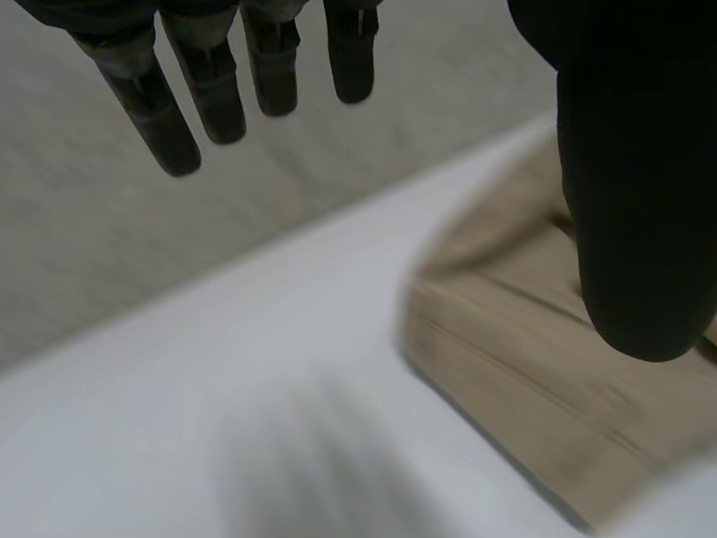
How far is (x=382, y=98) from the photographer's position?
2.359ft

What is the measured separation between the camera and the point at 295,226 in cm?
71.5

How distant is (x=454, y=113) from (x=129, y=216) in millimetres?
510

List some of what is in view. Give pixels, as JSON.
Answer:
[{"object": "shorts", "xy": [562, 375]}]

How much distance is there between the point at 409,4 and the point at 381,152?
212 millimetres

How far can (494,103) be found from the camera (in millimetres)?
804

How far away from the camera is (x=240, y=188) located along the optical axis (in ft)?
2.189

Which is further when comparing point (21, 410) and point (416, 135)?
point (416, 135)

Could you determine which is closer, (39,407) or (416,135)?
(39,407)

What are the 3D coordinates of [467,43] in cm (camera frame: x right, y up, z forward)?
(17.0, 35.2, 75.4)

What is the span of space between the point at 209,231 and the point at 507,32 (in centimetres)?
56.7

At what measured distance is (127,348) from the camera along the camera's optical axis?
57.5 centimetres

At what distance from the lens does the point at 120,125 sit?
1.926ft

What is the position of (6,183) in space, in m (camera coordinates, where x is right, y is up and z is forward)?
(-0.401, 0.097, 0.554)

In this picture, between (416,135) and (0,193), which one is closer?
(0,193)

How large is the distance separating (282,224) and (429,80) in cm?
31.5

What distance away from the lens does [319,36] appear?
657 millimetres

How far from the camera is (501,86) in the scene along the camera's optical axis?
80.3cm
